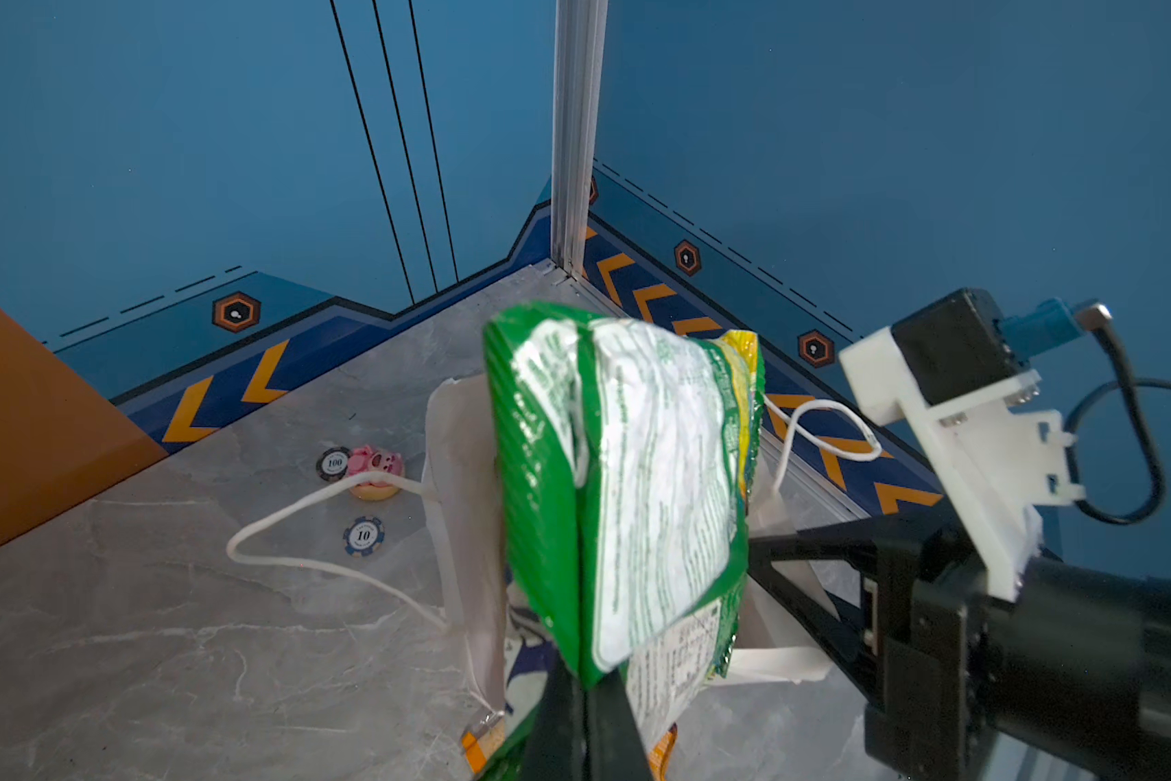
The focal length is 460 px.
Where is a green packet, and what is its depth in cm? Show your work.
Pixel: (625, 407)
Opposite edges: (619, 318), (654, 637)
Size in pixels = √((654 − 619)² + (637 − 318)²) = 321 px
True size ≈ 5.6 cm
Distance from the camera = focal length × true size ÷ size in pixels = 460 × 5.6 ÷ 321 = 8.0 cm
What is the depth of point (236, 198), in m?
0.434
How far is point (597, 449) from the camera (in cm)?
7.3
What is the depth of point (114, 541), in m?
0.457
